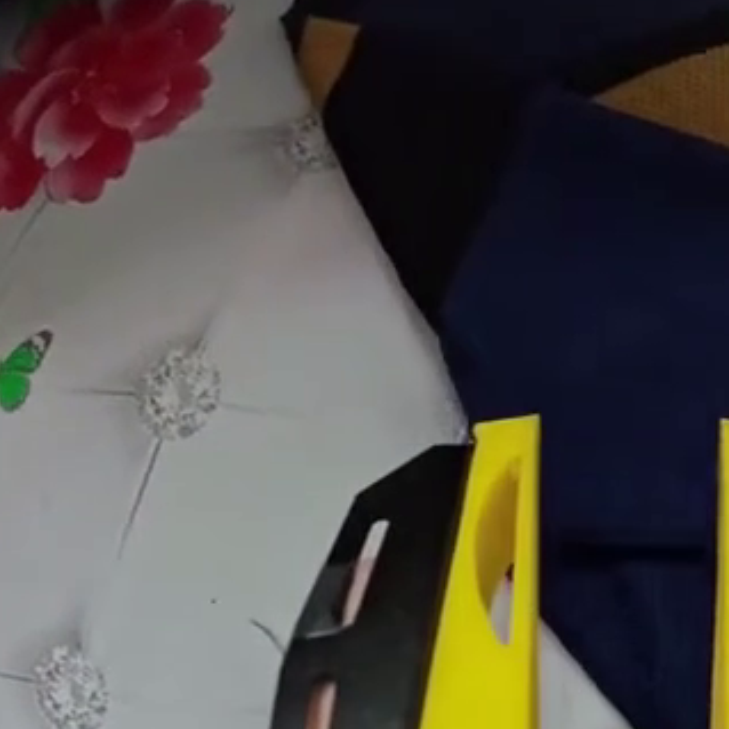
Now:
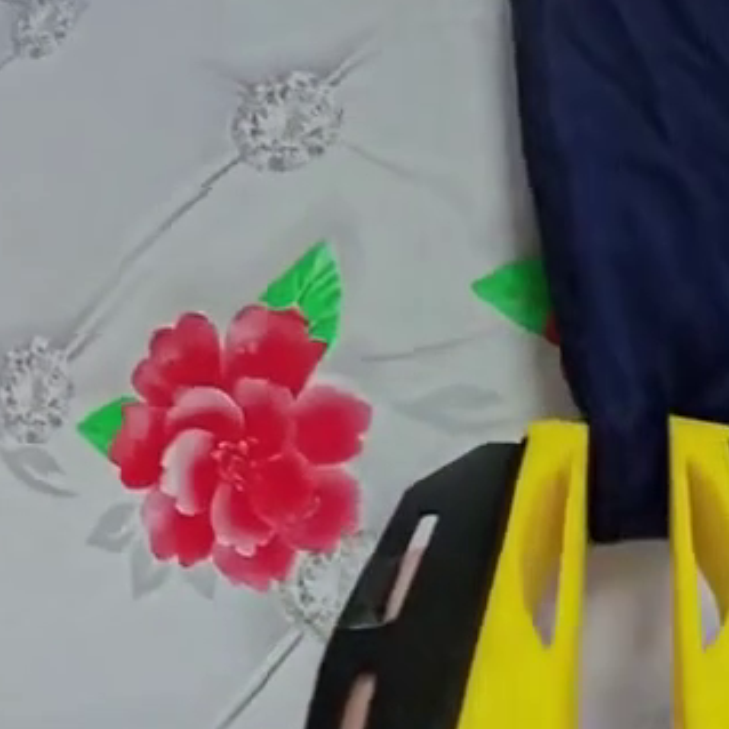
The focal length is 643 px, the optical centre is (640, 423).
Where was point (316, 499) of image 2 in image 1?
out of view
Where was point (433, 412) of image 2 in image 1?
out of view
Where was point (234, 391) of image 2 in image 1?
out of view
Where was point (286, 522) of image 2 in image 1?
out of view
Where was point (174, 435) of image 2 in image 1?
out of view
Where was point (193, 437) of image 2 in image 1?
out of view
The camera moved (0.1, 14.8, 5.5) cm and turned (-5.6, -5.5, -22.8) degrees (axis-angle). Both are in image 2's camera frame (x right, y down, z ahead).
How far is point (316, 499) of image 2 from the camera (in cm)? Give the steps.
Same point in image 1: out of view, so can't triangulate
Depth by eye ≈ 17.3 cm
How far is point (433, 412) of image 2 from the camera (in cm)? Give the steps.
Same point in image 1: out of view, so can't triangulate
Depth by eye ≈ 18.2 cm
